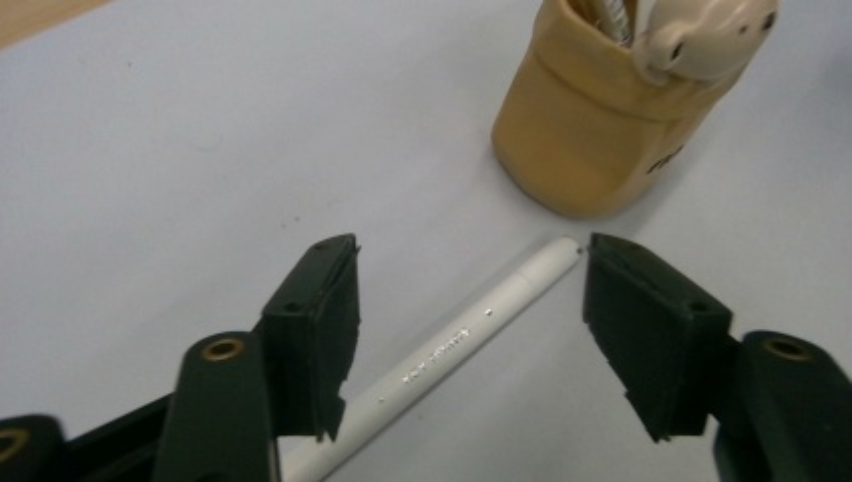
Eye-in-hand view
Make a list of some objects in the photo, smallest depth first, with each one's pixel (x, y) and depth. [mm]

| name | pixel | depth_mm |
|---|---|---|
| white pen | [366, 414] | 139 |
| tan ceramic pen holder | [577, 127] | 150 |

